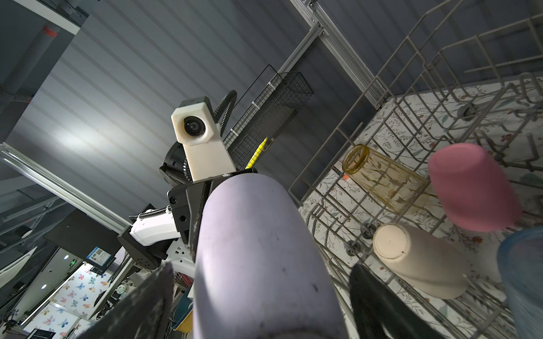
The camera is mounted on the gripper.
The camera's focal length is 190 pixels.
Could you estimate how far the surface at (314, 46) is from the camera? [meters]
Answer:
approximately 0.727 m
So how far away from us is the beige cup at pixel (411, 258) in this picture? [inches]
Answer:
approximately 9.3 in
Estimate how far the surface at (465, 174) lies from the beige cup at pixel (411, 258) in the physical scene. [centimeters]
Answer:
approximately 12.2 cm
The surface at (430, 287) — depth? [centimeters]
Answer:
approximately 25.3 cm
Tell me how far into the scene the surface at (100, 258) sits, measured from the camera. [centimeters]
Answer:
approximately 75.4 cm
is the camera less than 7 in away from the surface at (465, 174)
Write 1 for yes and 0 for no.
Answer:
0
